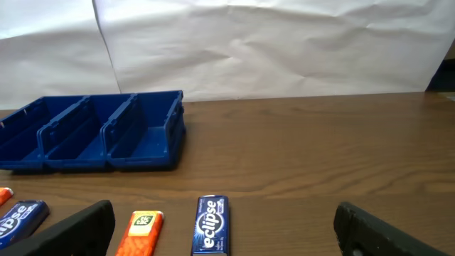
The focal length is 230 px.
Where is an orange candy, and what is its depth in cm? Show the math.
Location: (138, 242)
Opposite edges: (126, 229), (157, 239)
Size in the image = sqrt((157 - 126)**2 + (239 - 229)**2) = 33 px
Actual size ~ 3.8 cm
Depth = focal length * actual size / size in the image = 230 * 3.8 / 33 = 26.5 cm
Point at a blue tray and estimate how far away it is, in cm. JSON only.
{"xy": [90, 131], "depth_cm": 46.4}
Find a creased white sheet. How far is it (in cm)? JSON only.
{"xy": [55, 61], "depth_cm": 56.3}
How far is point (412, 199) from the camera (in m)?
0.305
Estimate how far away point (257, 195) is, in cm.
32.4
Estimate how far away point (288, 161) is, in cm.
38.8
